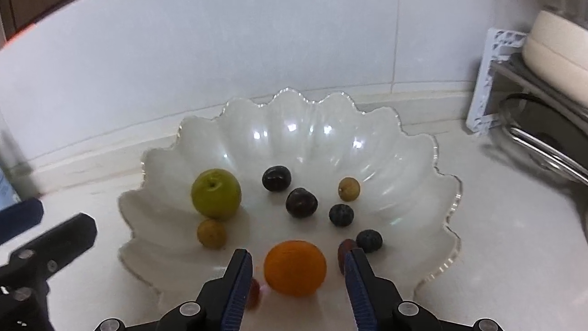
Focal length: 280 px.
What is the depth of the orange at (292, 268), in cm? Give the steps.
Physical size ≈ 4.4 cm
Edge pixels: (264, 264), (326, 273)
Apparent size = √((326 - 264)² + (273 - 264)²) = 63 px
Depth = focal length · physical size / apparent size = 280 · 4.4 / 63 = 19.6 cm
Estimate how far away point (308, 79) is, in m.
0.336
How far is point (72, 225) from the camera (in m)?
0.099
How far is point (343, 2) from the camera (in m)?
0.275
